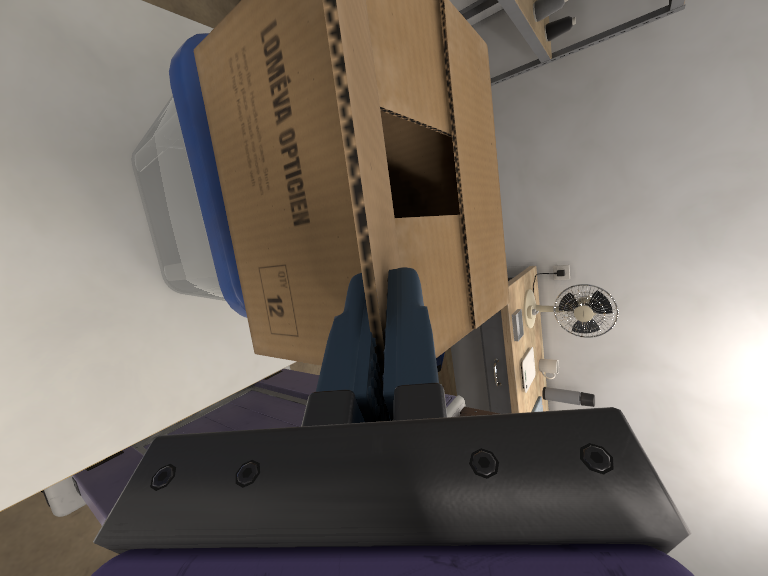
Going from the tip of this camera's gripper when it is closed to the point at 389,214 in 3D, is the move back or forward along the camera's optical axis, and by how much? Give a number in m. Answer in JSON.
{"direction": "forward", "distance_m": 0.021}

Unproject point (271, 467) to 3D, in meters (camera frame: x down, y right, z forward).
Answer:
(0.034, -0.021, 0.062)

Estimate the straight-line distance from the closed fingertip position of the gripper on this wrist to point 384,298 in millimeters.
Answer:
26

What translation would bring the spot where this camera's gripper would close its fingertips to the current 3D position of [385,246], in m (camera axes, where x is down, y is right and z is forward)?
(-0.023, -0.002, -0.007)

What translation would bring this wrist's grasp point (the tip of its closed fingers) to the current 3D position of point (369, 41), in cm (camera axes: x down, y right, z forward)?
(-12.2, -1.0, 2.3)

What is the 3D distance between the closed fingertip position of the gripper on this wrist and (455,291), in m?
0.13

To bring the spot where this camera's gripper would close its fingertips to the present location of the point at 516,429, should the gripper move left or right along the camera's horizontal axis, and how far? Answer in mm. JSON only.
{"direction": "right", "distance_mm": 21}

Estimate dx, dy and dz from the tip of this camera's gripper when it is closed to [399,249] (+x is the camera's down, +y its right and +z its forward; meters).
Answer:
(-0.030, 0.006, 0.061)

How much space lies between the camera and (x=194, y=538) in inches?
2.18

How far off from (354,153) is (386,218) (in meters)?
0.05

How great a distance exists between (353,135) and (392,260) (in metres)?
0.06

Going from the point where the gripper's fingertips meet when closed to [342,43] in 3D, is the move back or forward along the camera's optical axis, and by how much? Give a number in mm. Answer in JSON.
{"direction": "back", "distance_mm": 46}

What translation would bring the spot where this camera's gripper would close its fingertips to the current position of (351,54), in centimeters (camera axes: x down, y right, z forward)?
(-7.6, -1.2, -3.5)

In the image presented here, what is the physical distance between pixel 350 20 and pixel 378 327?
0.09m

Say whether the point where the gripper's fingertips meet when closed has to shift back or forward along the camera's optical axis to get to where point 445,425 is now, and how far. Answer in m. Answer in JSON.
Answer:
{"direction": "back", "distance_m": 0.068}

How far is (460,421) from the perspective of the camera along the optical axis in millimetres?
63

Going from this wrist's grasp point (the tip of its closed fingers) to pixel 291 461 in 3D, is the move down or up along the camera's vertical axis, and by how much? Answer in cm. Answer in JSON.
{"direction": "down", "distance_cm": 2.5}

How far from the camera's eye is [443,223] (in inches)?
9.29

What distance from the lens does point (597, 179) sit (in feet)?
5.60

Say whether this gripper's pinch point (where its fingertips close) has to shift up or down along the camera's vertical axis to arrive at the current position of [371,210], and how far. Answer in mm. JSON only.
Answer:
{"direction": "up", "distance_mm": 31}
